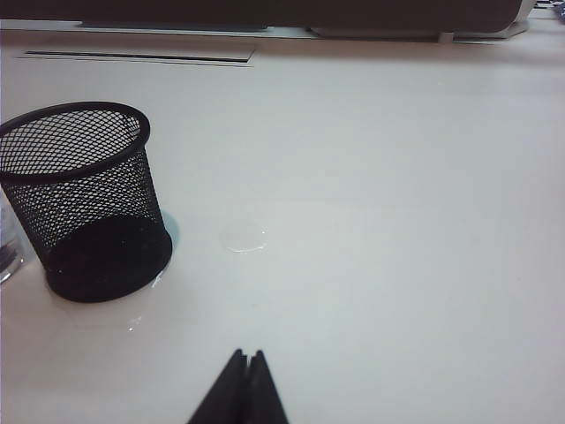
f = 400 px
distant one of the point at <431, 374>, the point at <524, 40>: point at <524, 40>
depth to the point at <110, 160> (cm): 22
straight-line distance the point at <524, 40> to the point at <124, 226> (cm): 77
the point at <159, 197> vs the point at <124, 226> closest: point at <124, 226>
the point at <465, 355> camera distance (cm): 23
